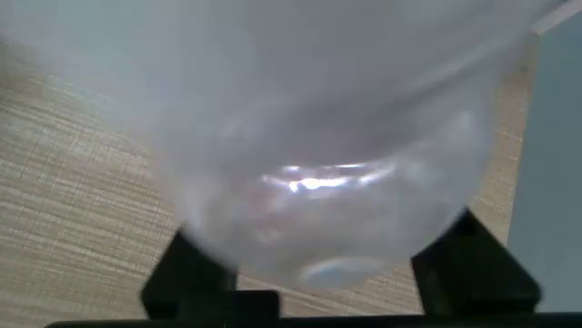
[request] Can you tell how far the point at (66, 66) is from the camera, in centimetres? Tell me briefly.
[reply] Depth: 19.2 cm.
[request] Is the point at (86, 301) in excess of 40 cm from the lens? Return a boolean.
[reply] false
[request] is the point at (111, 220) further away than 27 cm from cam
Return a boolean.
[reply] false
